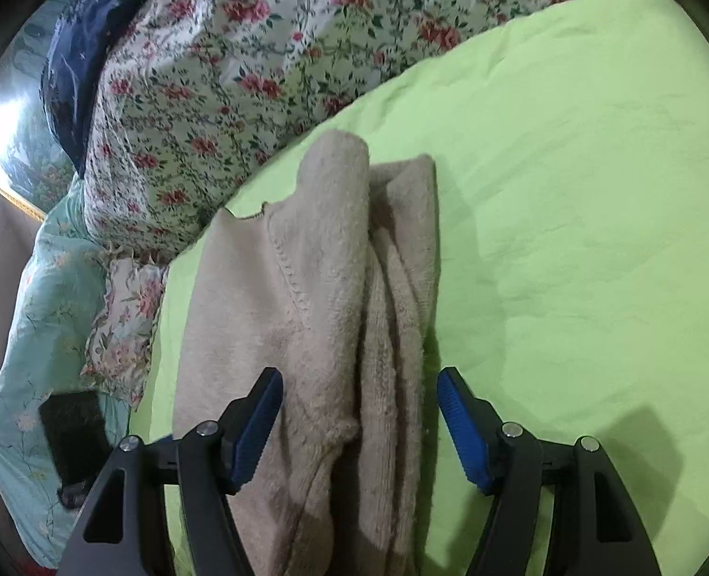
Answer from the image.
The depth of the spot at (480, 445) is 7cm.
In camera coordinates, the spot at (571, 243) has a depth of 10cm.
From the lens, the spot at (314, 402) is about 10cm away.
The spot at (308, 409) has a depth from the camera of 10cm.
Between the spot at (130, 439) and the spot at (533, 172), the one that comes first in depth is the spot at (130, 439).
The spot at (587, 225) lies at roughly 10cm from the camera.
